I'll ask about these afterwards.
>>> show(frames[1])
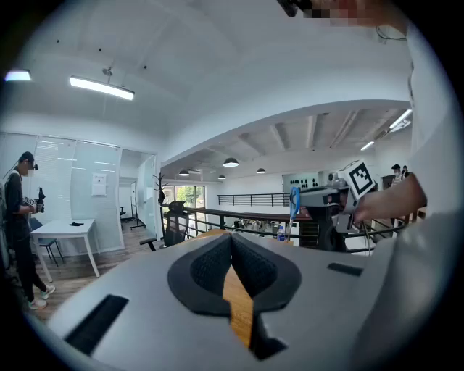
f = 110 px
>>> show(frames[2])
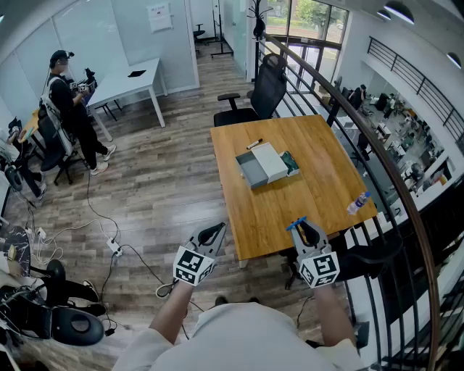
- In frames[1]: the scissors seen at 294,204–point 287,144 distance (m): 6.76
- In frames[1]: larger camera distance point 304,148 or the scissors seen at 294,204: point 304,148
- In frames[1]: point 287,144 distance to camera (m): 5.76
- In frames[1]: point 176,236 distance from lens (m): 1.28
